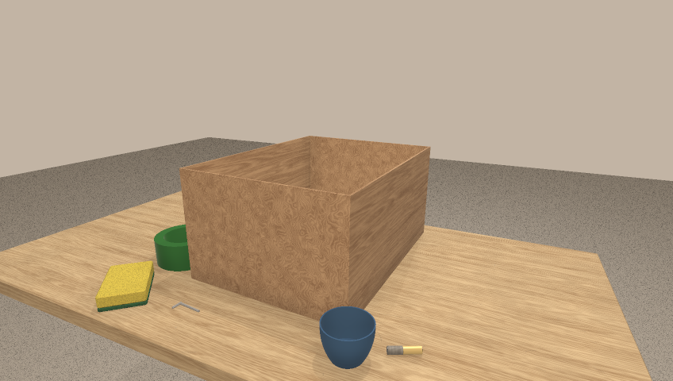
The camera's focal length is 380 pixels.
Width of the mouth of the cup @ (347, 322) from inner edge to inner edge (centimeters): 6.5
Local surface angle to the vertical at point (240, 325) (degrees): 90
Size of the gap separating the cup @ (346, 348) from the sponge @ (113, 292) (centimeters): 28.7
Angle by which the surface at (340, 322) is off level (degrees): 79
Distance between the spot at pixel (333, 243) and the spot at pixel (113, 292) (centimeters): 34.3
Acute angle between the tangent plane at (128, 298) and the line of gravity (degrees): 1
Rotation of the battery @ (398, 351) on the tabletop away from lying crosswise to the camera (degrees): 1
